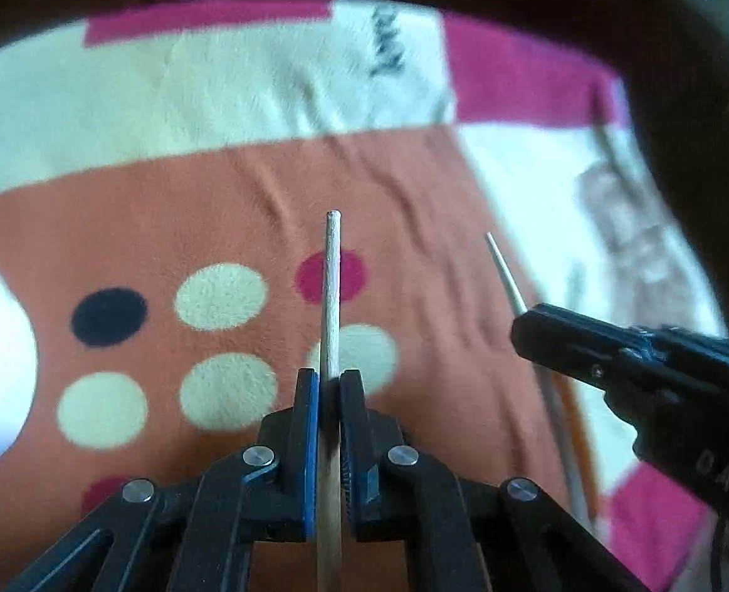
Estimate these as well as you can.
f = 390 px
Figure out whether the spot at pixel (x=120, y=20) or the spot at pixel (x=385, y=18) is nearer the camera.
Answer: spot at pixel (x=120, y=20)
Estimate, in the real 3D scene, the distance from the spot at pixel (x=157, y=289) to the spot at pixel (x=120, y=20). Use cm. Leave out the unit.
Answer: 17.1
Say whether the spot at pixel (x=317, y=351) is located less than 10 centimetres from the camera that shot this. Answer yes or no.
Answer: no
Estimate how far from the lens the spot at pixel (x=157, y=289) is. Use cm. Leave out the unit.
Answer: 15.0
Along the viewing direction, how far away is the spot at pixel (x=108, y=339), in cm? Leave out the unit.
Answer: 13.5
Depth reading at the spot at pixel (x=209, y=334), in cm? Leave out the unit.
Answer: 14.9
